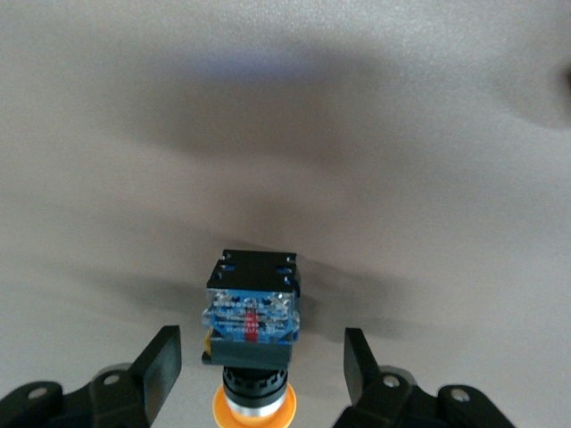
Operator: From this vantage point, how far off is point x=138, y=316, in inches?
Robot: Depth: 6.6 inches.
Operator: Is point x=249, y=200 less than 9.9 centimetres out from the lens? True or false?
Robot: False.
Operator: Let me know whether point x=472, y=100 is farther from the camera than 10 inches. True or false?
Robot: False.
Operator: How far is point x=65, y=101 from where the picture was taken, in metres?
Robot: Point x=65, y=101 sits about 0.127 metres away.
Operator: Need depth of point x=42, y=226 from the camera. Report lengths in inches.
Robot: The depth is 5.9 inches.
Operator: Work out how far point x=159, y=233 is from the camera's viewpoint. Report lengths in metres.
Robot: Around 0.148 metres.
